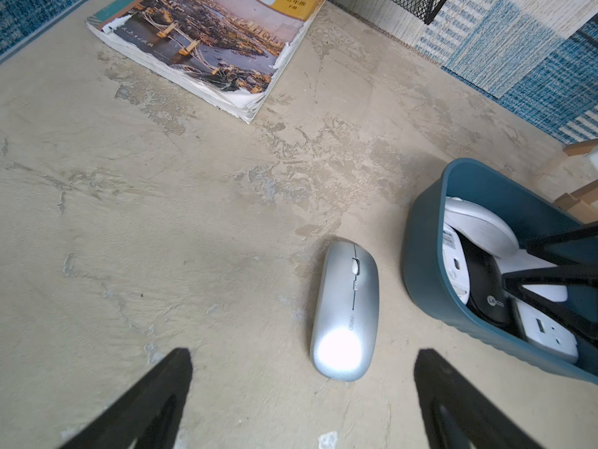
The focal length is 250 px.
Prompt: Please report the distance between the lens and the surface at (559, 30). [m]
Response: 0.36 meters

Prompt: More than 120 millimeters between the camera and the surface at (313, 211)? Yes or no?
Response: Yes

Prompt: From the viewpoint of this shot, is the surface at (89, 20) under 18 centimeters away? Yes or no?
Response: No

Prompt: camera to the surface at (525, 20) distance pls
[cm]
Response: 36 centimeters

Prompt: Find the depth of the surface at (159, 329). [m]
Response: 0.19 meters

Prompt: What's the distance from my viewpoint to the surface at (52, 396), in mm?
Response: 161 millimeters

